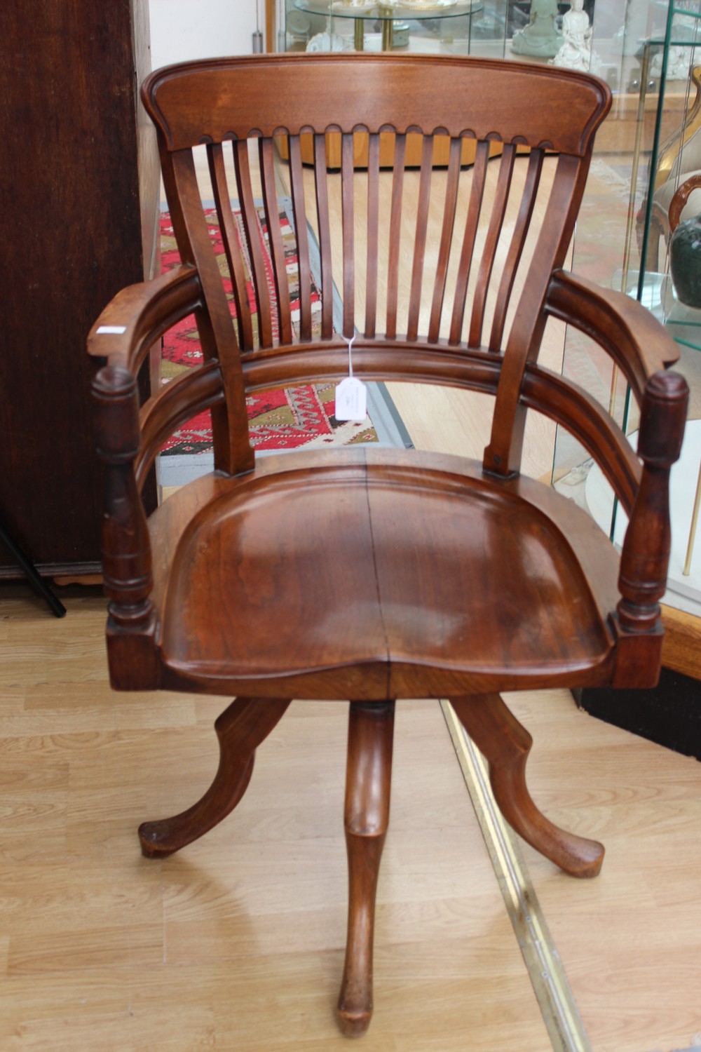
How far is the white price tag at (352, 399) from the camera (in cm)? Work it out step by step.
Edges: (351, 376), (352, 422)
Physical span: about 5.2 cm
Span in the image = sqrt((352 - 351)^2 + (422 - 376)^2) = 46 px
Focal length: about 1130 px
Depth = focal length * physical span / span in the image = 1130 * 5.2 / 46 = 127.7 cm
